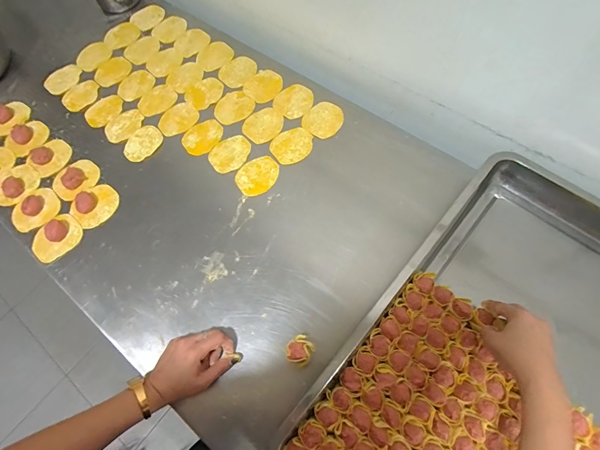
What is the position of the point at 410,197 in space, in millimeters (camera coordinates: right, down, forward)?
(189, -47, 564)

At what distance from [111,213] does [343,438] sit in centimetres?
52.5

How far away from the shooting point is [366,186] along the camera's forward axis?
1.920 feet

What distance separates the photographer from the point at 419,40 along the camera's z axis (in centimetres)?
56.9

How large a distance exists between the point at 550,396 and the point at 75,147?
840 mm

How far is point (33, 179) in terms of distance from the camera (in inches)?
24.72

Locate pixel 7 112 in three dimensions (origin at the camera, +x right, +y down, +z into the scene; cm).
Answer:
(-61.3, -23.6, 69.0)

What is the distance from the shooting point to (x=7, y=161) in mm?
645

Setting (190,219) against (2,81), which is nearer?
(190,219)

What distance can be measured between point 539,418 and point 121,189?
69.2cm

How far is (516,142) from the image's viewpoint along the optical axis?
545 millimetres

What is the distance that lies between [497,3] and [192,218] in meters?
0.58

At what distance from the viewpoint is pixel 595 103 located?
44.2 centimetres

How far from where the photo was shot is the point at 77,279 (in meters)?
0.55

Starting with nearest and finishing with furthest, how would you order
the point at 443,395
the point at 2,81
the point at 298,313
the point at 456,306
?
the point at 443,395, the point at 456,306, the point at 298,313, the point at 2,81

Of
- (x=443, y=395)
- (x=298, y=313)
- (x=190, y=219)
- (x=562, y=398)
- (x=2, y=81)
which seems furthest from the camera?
(x=2, y=81)

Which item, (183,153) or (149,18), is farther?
(149,18)

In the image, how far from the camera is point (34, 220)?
23.32 inches

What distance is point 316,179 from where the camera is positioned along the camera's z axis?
59.3 cm

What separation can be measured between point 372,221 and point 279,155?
8.39 inches

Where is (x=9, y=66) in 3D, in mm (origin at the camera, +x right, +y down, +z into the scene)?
(-642, -348, 726)

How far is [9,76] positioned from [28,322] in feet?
3.36

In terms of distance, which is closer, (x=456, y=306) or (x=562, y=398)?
(x=562, y=398)
